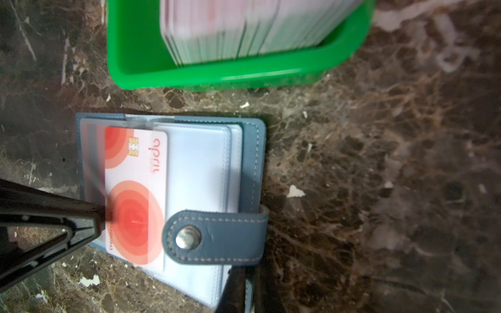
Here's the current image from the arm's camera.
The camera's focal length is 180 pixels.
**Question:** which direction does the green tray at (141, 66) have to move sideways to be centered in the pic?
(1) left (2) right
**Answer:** 2

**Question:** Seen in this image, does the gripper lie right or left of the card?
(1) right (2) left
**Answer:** 1

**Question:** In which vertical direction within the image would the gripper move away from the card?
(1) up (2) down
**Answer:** 2

